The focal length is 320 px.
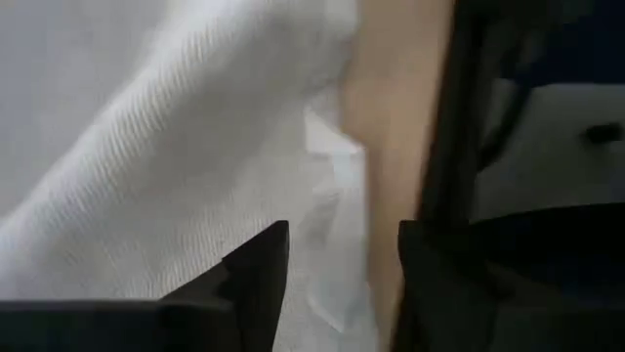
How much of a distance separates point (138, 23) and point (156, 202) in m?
0.07

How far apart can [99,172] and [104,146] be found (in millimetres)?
10

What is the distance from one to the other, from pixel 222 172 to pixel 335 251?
5.5cm

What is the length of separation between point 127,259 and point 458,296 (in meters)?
0.12

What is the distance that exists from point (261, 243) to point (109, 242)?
0.08 meters

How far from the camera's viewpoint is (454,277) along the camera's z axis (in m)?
0.07

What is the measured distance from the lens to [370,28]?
0.12 metres

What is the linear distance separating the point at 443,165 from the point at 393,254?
0.04 m

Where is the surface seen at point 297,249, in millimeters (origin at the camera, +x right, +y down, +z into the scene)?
(-7, 28, 125)

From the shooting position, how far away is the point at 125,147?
11.6 centimetres

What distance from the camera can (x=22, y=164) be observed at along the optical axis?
4.83 inches

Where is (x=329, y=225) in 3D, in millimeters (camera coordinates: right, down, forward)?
(6, 18, 124)

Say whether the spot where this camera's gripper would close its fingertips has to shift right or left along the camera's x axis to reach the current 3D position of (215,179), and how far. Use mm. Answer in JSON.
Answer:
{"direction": "left", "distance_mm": 50}

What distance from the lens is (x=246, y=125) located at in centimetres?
12.5

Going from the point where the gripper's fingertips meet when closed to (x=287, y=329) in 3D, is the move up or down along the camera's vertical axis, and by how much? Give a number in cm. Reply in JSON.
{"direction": "down", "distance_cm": 4.0}

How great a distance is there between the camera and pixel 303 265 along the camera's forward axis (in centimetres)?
12.5

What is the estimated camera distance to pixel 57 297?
12.4cm

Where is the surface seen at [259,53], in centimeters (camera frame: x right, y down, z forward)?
(-2.1, -4.7, 11.8)

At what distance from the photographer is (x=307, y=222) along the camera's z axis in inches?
4.91

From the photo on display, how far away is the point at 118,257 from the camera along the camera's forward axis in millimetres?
125

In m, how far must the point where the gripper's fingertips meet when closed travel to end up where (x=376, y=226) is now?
0.02

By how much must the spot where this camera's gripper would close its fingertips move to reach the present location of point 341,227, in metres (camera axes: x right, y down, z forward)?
(0.000, 0.000, 0.013)
